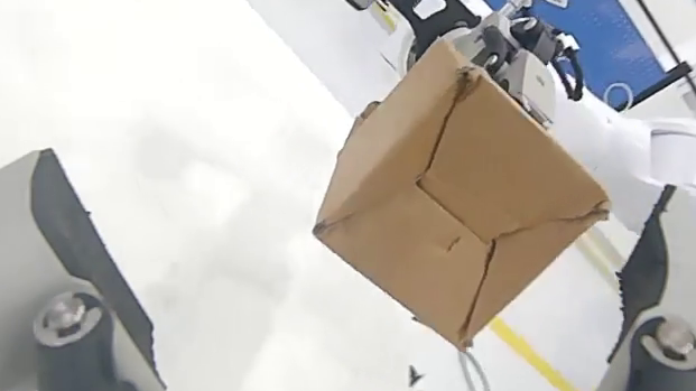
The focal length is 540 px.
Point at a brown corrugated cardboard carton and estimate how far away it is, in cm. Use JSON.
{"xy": [449, 202], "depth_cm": 20.1}
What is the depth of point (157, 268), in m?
0.360
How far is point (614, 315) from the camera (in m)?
3.346
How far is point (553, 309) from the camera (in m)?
2.657
